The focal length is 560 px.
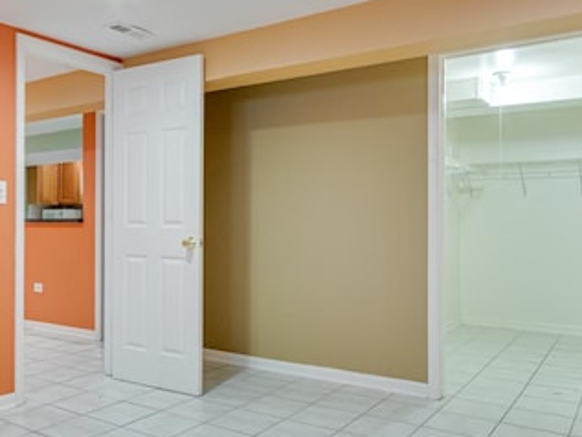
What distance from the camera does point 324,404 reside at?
12.0 feet

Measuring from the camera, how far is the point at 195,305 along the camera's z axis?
376cm

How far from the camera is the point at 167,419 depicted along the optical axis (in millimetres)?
3288

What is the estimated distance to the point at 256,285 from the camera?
177 inches

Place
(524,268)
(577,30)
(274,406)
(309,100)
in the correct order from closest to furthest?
(577,30) < (274,406) < (309,100) < (524,268)

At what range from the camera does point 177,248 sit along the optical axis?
12.5 feet

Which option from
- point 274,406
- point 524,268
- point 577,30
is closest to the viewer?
point 577,30

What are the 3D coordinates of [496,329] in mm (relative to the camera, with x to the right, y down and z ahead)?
(2110, 1148, 6301)

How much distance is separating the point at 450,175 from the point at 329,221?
251 centimetres

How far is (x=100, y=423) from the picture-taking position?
3.17 metres

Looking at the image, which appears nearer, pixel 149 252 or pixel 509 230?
pixel 149 252

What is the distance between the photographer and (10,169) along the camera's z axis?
11.0 feet

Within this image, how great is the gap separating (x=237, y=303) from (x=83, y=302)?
1.83 metres

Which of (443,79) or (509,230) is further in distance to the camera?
(509,230)

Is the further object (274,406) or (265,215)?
(265,215)

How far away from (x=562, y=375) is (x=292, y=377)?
1.99 m

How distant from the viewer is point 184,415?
11.0 feet

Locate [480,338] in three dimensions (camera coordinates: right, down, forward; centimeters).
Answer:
(180, 115, 583)

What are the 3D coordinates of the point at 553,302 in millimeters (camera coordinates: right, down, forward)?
(2600, 824, 6118)

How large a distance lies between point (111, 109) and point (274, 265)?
1.74 metres

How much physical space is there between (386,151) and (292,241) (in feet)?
3.22

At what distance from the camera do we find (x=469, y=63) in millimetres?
4695

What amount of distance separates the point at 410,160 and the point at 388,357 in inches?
52.7
